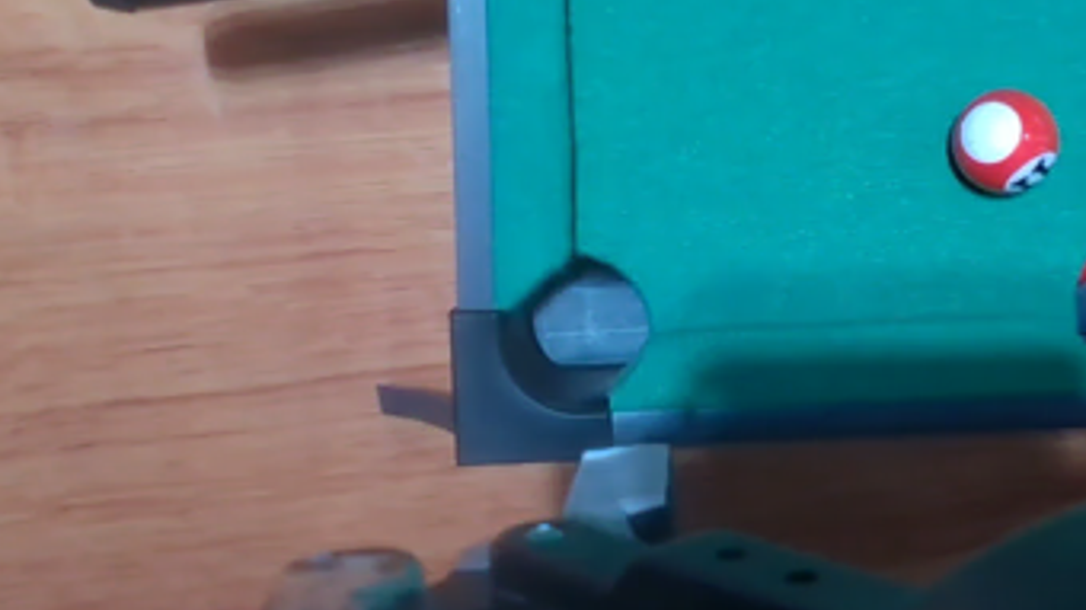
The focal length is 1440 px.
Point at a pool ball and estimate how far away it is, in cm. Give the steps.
Position in the image: (1001, 135)
Edge pixels: (950, 142), (1058, 142)
Span in pixels = 1058 - 950 = 108 px
True span ~ 2.6 cm
Depth = focal length * true span / span in pixels = 1440 * 2.6 / 108 = 34.7 cm
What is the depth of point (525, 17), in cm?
35.2
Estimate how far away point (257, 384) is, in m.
0.427
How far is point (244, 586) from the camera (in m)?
0.429
